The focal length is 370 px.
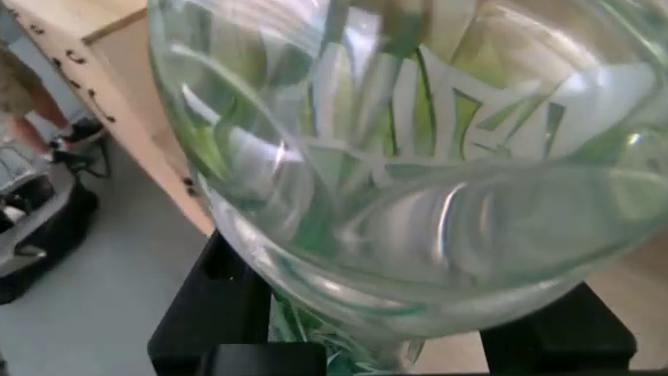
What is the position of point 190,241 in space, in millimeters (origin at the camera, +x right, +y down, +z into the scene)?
(-664, 247, 1725)

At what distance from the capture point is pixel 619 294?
46.2cm

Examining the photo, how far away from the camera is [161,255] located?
5.609 ft

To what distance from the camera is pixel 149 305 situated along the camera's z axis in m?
1.538

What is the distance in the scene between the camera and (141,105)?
2.909 ft

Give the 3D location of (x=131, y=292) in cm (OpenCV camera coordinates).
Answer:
(-87.2, 44.8, 160.7)

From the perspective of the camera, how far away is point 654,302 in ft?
1.471

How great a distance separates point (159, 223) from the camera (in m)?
1.861

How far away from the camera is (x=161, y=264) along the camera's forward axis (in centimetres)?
167.1

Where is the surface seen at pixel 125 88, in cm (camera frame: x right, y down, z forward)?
(-47.9, -22.8, 84.7)

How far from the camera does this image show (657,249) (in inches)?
19.10

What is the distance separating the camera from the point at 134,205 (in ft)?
6.567

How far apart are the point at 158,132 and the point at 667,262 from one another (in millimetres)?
978
